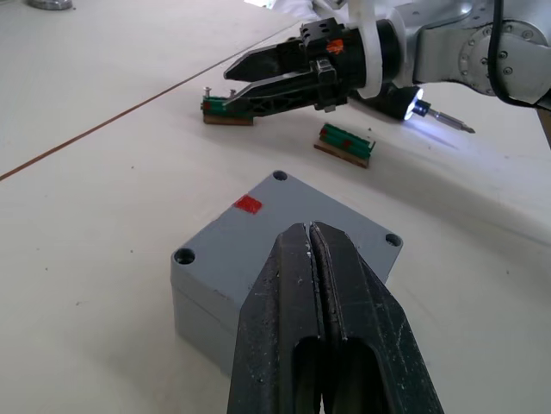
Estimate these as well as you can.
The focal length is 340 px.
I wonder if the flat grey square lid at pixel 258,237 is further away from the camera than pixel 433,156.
No
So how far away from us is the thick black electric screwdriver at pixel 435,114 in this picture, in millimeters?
397 millimeters
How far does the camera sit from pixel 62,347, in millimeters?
147 millimeters
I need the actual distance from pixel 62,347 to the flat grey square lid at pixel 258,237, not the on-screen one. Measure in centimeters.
9.8 centimeters
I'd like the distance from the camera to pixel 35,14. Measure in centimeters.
38.5 centimeters
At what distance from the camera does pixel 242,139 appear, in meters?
0.289 meters
